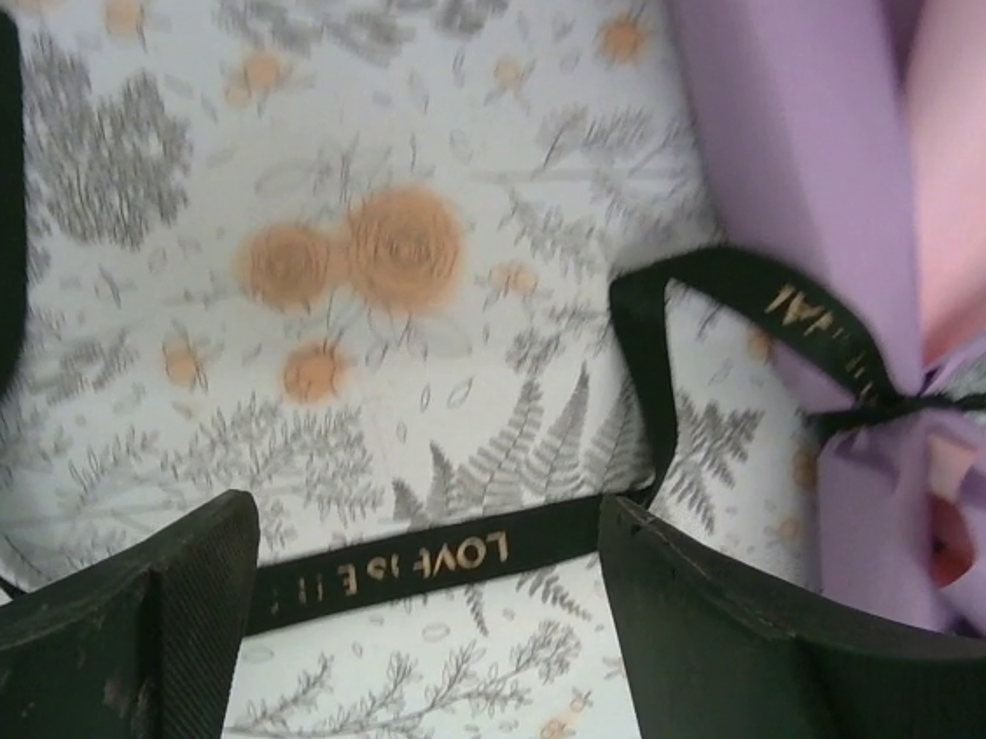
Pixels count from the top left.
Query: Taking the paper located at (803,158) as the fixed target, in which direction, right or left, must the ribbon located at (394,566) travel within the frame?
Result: right
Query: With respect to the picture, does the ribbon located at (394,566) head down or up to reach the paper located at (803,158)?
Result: up
